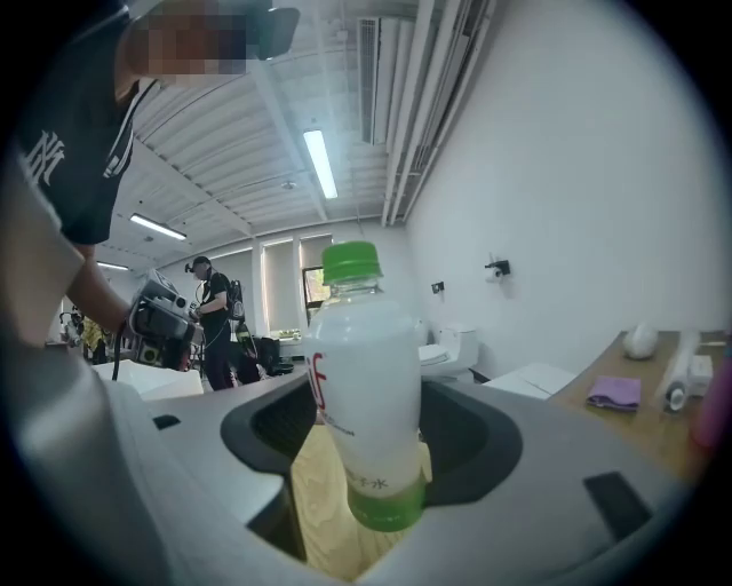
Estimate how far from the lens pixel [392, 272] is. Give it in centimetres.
Approximately 324.3 centimetres.
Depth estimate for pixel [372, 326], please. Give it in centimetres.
Approximately 6.5 centimetres.
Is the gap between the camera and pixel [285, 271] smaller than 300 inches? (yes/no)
Yes.
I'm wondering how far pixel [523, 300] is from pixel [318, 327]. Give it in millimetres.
Approximately 1339 millimetres.
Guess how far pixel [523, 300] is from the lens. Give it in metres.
Approximately 0.904 metres.
